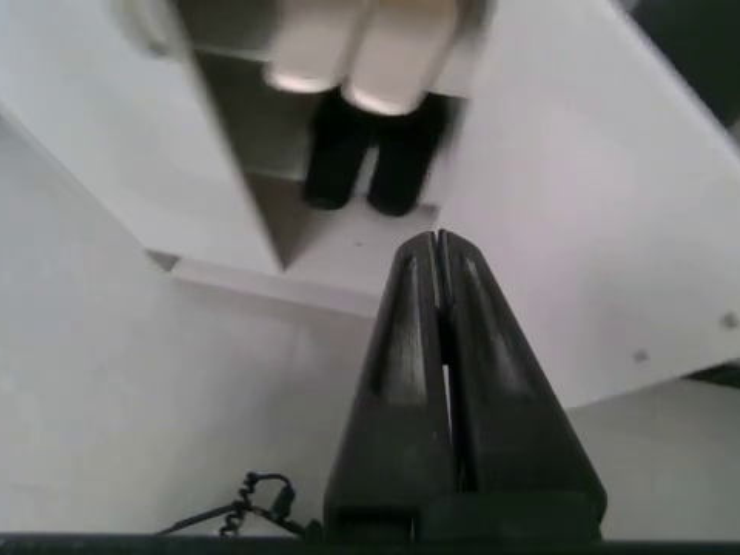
Ranking point <683, 33> and point <191, 289> by distance from the camera, which comes out farther?
point <191, 289>
I wonder if point <682, 25> is further away from the camera than point <309, 355>.
no
Depth of point <116, 289> from the viewer? Use inches. No need to be exact. Just the number.
43
What's the depth of point <258, 409> in this frame? Use inches. No need to be exact. Just the number.
40
What's the camera depth reading for point <59, 262>? Use inches. No need to be exact. Just the number.
44
